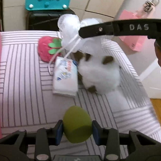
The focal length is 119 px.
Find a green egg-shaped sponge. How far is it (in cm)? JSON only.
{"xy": [77, 124], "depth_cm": 12.6}
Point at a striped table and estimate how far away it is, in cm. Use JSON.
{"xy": [19, 86], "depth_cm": 19.4}
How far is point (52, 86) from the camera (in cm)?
19.6
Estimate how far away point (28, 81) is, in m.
0.205
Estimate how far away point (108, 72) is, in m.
0.190
